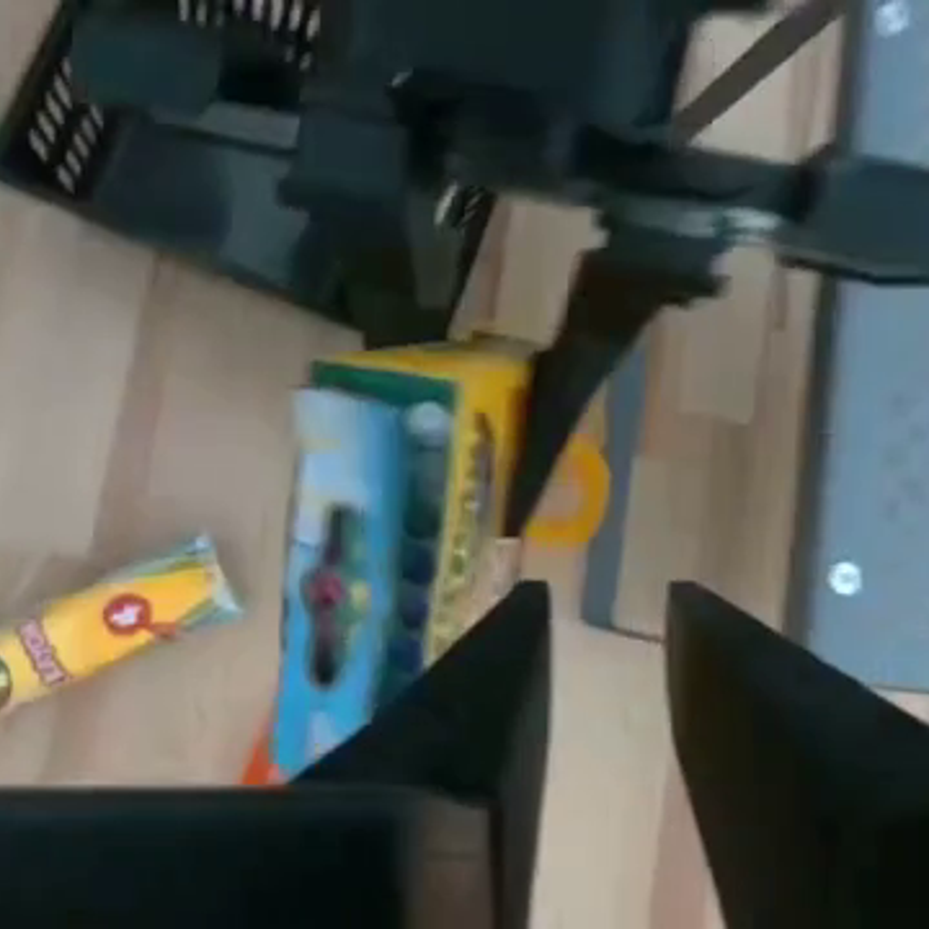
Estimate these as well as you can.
**Question:** What is the two-direction offset between the gripper axis and the black basket at (161, 179) in centimetres?
**Answer:** 16.0 to the left; 4.7 up

**Question:** How much does the wrist need to advance for the fingertips to be even with the black basket at (161, 179) in centimetres?
**Answer:** 25.1

